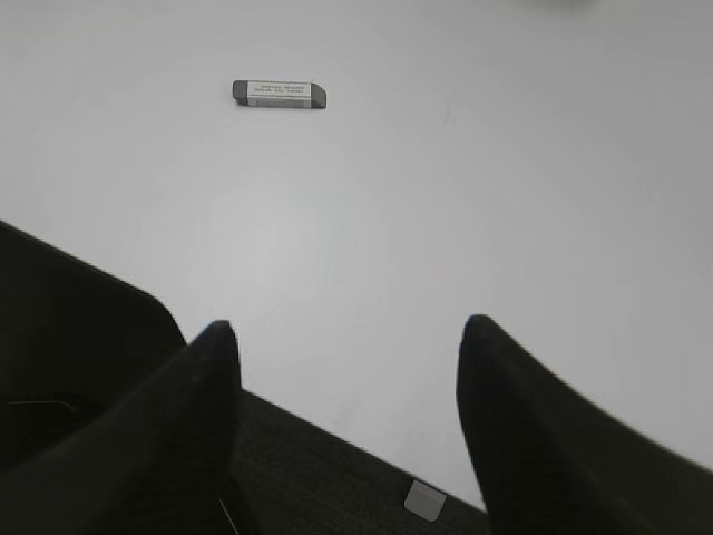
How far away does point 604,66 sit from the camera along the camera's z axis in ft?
1.380

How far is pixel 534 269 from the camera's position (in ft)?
1.145

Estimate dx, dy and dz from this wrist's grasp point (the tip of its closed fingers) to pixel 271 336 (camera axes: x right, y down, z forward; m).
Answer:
(-0.050, 0.027, 0.198)

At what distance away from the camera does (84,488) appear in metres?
0.064

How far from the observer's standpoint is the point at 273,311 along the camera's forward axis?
0.325m

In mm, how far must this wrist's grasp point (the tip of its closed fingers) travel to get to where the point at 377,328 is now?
206

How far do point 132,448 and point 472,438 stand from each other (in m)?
0.067

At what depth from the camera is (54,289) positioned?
103.5 centimetres

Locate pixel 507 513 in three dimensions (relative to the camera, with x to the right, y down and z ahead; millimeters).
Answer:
(25, 45, 94)

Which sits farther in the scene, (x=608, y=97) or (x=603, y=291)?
(x=608, y=97)

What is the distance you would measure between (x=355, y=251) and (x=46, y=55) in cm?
26.0

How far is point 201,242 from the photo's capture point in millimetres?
340

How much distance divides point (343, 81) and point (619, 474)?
0.365m

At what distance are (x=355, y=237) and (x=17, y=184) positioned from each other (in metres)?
0.215

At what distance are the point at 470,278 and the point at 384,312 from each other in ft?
0.195

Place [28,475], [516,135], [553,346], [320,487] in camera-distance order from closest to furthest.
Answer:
[28,475], [553,346], [516,135], [320,487]

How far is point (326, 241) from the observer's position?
34.6cm

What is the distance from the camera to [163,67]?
390 mm

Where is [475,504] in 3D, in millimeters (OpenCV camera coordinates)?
(62, 137, 293)

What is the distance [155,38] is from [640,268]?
37.0cm

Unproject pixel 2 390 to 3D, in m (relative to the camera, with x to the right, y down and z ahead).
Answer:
(-0.618, 0.249, 0.955)

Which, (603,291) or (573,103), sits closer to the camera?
(603,291)

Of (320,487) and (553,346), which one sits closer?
(553,346)

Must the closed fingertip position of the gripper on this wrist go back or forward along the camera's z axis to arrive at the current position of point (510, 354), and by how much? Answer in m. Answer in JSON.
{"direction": "back", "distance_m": 0.022}

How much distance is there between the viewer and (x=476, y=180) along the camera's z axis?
0.372 meters

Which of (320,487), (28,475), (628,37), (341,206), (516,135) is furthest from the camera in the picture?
(320,487)

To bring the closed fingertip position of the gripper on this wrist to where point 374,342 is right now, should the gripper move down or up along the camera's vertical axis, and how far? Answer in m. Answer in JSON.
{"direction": "down", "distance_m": 0.031}
